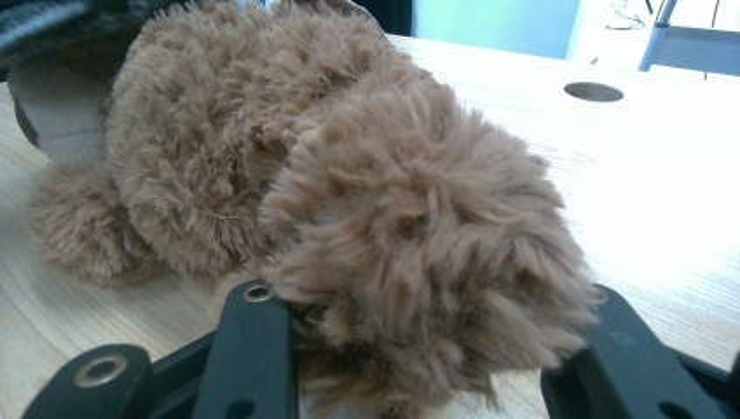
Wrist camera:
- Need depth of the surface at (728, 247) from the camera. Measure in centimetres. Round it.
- 19 cm
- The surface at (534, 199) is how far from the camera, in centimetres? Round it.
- 7 cm
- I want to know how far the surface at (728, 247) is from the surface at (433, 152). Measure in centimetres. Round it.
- 20 cm
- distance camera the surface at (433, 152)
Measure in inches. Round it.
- 3 in
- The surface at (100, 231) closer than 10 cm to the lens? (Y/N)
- N
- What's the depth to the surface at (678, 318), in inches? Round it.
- 6 in
